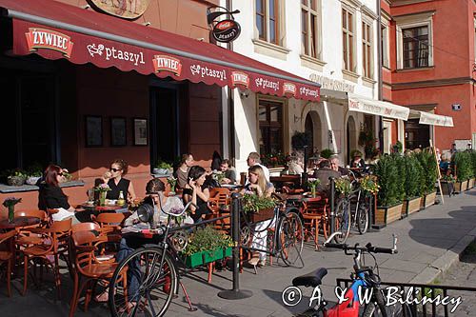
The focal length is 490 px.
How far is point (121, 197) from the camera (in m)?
7.492
